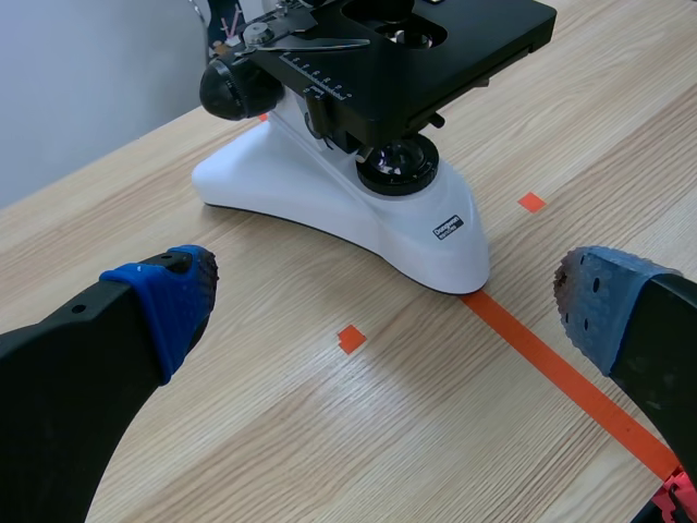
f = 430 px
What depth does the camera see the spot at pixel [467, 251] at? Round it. The camera is 32 cm from the spot at pixel [467, 251].
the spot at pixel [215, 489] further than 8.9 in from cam yes
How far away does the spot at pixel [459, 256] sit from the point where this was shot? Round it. 32 cm or so.
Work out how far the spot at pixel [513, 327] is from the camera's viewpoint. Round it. The camera is 33 cm from the spot at pixel [513, 327].
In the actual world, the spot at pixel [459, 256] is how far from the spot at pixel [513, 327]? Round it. My estimate is 7 cm.
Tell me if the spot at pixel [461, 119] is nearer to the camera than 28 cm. no
